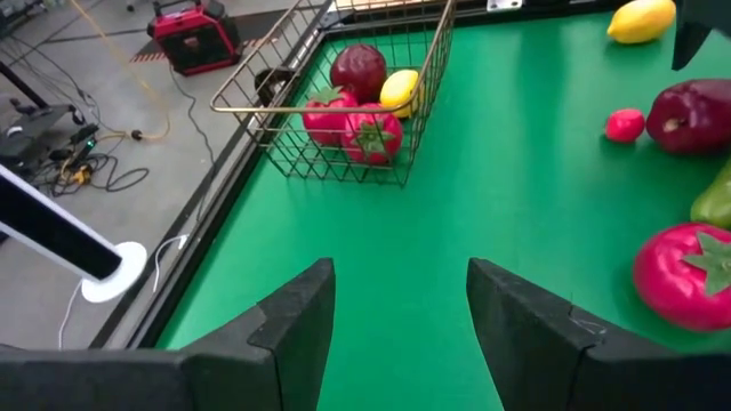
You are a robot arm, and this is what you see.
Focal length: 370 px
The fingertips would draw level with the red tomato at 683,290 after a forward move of 10.3 cm.
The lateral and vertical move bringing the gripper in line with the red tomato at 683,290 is 18.8 cm right and 7.2 cm down.
